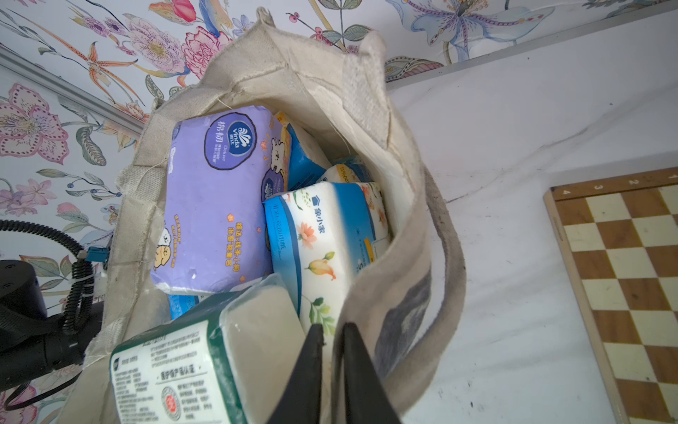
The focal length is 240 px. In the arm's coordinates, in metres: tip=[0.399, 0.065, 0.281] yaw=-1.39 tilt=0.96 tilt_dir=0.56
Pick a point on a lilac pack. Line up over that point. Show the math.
Lilac pack: at (216, 205)
Spot straight below the gripper: (426, 320)
Gap right in the image ≈ -0.100 m
Gap up in the image ≈ 0.075 m
Image right, in the arm's axes = (cos(yaw), sin(yaw)) = (cos(-1.39), sin(-1.39)) = (0.180, -0.984)
Image up, in the arm's axes = (-sin(yaw), cos(yaw)) = (0.984, 0.180)
Move = gap right × image right + gap up × image up = -0.100 × (0.180, -0.984) + 0.075 × (0.984, 0.180) = (0.056, 0.112) m
Target = tip + move = (0.399, 0.065) + (0.056, 0.112) = (0.455, 0.177) m
Distance to move = √(0.056² + 0.112²) = 0.125 m
Lined up before moving (within 0.02 m)? 0.125 ≥ 0.02, so no
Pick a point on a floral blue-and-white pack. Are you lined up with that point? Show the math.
Floral blue-and-white pack: at (322, 235)
Spot straight below the gripper: (426, 320)
Gap right in the image ≈ -0.023 m
Gap up in the image ≈ 0.051 m
Image right, in the arm's axes = (cos(yaw), sin(yaw)) = (cos(-1.39), sin(-1.39)) = (0.180, -0.984)
Image up, in the arm's axes = (-sin(yaw), cos(yaw)) = (0.984, 0.180)
Move = gap right × image right + gap up × image up = -0.023 × (0.180, -0.984) + 0.051 × (0.984, 0.180) = (0.046, 0.032) m
Target = tip + move = (0.399, 0.065) + (0.046, 0.032) = (0.445, 0.097) m
Distance to move = √(0.046² + 0.032²) = 0.056 m
Lined up (within 0.02 m)? 0.056 ≥ 0.02, so no
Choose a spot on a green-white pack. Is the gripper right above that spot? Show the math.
Green-white pack: at (176, 370)
Spot straight below the gripper: (426, 320)
Gap right in the image ≈ -0.086 m
Gap up in the image ≈ -0.017 m
Image right, in the arm's axes = (cos(yaw), sin(yaw)) = (cos(-1.39), sin(-1.39)) = (0.180, -0.984)
Image up, in the arm's axes = (-sin(yaw), cos(yaw)) = (0.984, 0.180)
Move = gap right × image right + gap up × image up = -0.086 × (0.180, -0.984) + (-0.017) × (0.984, 0.180) = (-0.032, 0.082) m
Target = tip + move = (0.399, 0.065) + (-0.032, 0.082) = (0.367, 0.147) m
Distance to move = √((-0.032)² + 0.082²) = 0.088 m
Lined up (within 0.02 m)? 0.088 ≥ 0.02, so no
